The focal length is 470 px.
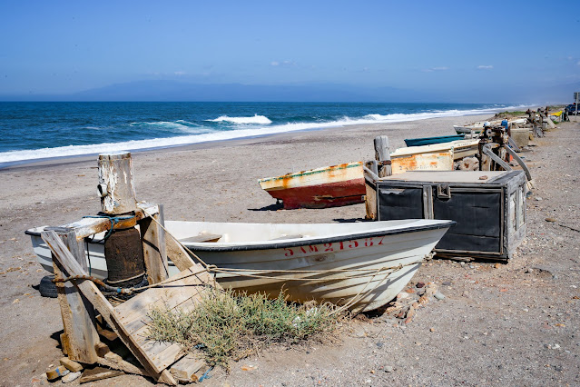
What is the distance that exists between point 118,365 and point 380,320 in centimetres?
266

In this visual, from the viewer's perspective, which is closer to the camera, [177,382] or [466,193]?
[177,382]

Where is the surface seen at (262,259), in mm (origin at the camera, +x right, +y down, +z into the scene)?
(-285, 688, 4902)

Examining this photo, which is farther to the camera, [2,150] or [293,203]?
[2,150]

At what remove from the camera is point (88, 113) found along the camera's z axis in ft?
233

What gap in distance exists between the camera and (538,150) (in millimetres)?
17125

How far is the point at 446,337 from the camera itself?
14.9 feet

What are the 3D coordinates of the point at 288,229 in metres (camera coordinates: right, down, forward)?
(-0.02, 0.48, 6.25)

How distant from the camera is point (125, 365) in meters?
4.18

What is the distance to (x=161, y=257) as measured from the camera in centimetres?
509

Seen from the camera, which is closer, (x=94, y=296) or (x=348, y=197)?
(x=94, y=296)

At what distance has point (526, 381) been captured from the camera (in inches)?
148

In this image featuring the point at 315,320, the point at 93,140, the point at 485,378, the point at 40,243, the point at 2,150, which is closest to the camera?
the point at 485,378

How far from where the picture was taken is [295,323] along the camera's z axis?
4.59 m

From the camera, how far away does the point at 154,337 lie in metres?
4.18

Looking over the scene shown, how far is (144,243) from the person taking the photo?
201 inches

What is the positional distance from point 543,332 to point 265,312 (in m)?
2.67

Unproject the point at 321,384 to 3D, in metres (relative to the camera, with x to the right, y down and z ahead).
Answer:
(0.26, 1.57, 3.86)

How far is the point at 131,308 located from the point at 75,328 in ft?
1.63

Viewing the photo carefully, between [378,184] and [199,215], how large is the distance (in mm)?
4650

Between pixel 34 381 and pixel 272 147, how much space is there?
19.9 meters

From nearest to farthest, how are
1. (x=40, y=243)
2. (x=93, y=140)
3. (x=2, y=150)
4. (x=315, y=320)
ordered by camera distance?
1. (x=315, y=320)
2. (x=40, y=243)
3. (x=2, y=150)
4. (x=93, y=140)

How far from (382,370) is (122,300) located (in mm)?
2781
